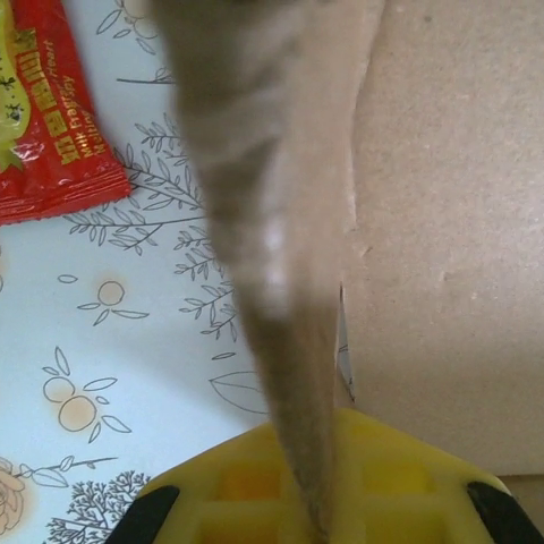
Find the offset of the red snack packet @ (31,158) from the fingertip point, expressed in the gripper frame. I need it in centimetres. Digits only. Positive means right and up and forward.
-8.9, 4.5, 6.5

